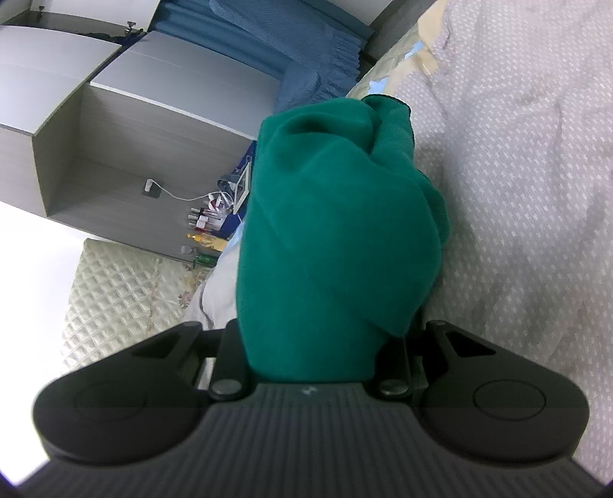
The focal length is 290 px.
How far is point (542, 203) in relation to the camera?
11.5 cm

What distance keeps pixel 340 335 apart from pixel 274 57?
1.770 m

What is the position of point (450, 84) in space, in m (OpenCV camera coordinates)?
(0.114, -0.129, 0.189)

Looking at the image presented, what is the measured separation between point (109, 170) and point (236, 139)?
2.186 feet

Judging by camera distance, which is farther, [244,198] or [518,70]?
[244,198]

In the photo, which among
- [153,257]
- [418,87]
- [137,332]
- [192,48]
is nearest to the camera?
[418,87]

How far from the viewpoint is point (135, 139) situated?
0.988 metres

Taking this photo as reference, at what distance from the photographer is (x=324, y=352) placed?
0.061 metres

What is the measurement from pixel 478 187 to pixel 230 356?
164 mm

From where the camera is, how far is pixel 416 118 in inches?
8.96

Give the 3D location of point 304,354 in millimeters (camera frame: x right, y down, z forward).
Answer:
(-2, 27, 62)

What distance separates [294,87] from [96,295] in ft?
3.903

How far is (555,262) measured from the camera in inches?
4.06

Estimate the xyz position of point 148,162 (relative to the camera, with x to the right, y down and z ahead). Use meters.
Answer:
(-0.750, -0.348, 1.104)

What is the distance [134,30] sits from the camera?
1.024 m

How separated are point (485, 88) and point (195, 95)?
1195mm

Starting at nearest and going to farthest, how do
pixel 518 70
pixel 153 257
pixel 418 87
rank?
1. pixel 518 70
2. pixel 418 87
3. pixel 153 257

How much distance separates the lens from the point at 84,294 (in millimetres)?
760

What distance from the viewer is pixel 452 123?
0.182 m

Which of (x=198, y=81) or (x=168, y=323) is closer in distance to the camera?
(x=168, y=323)

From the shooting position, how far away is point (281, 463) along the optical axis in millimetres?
37

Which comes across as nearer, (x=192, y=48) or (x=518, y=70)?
(x=518, y=70)

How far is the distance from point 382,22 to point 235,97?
3.500ft
